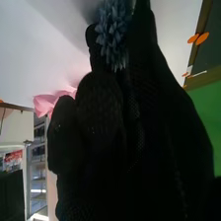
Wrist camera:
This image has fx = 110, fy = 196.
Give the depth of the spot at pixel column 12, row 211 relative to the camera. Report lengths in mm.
About 695 millimeters.
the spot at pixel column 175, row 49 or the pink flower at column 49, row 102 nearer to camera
The spot at pixel column 175, row 49 is nearer the lens.
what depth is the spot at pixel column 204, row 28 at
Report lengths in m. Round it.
The spot at pixel column 204, row 28 sits about 0.13 meters away.
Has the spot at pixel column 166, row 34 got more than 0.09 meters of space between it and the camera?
yes
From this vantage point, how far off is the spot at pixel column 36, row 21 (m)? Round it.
I'd say 0.09 meters.
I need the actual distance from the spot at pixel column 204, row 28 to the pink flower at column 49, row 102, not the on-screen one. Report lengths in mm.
Around 244 millimeters, point to point.
